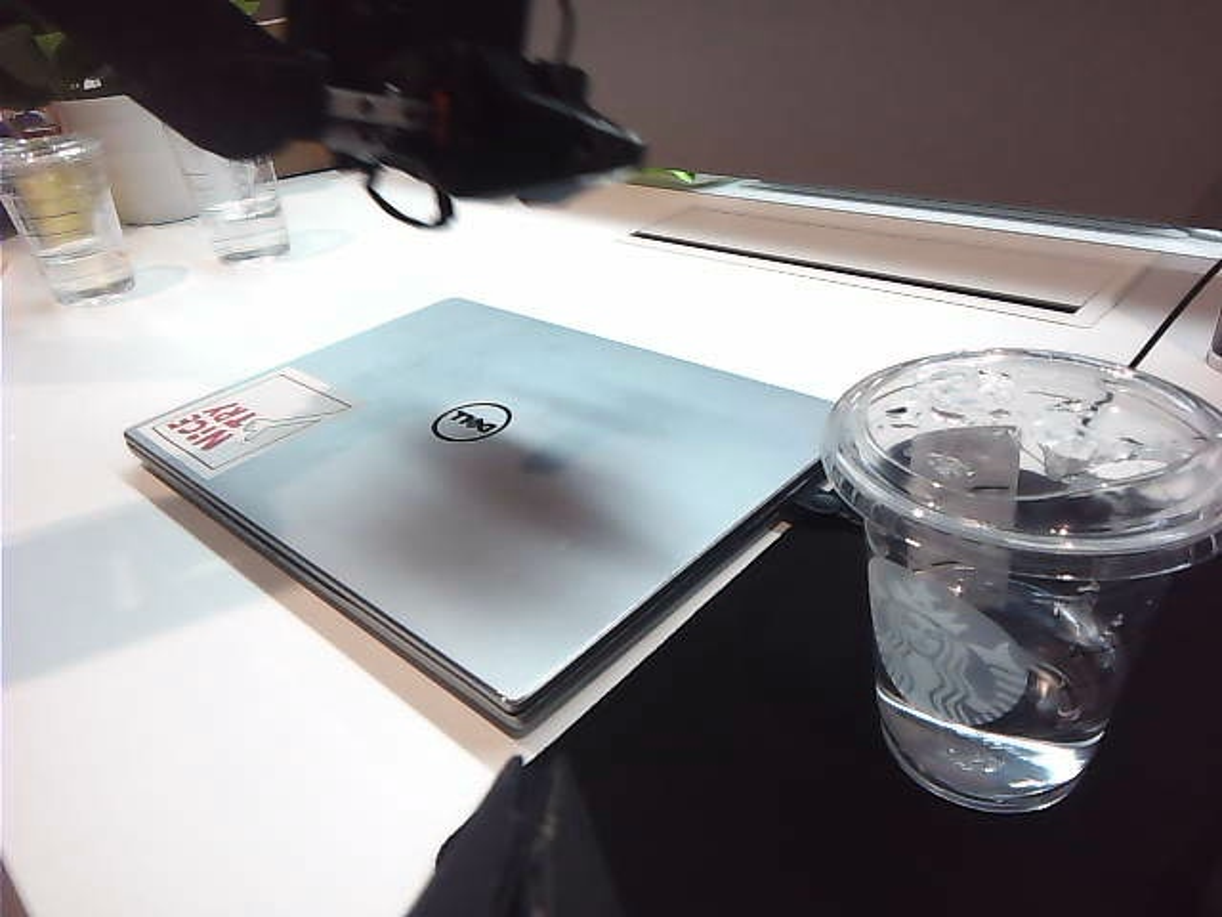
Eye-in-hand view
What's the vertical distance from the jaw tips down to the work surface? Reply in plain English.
I'd estimate 14.4 cm.

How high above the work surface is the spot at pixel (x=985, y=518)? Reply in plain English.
It's 10.5 cm up.

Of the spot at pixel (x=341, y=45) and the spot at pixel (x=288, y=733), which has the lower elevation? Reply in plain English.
It's the spot at pixel (x=288, y=733).

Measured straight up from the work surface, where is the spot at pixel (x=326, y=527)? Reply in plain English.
Its height is 1.9 cm.

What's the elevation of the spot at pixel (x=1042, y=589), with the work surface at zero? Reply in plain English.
Its height is 8.9 cm.

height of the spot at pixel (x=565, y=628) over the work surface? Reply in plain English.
It's 1.8 cm up.

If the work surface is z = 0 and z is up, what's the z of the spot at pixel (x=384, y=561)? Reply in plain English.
Its height is 1.9 cm.

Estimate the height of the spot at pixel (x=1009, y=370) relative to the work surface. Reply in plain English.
It's 11.1 cm up.

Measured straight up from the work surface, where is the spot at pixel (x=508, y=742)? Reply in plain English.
Its height is 0.0 cm.

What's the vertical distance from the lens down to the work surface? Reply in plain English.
It's 22.3 cm up.

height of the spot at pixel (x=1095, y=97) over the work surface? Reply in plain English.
Its height is 10.5 cm.

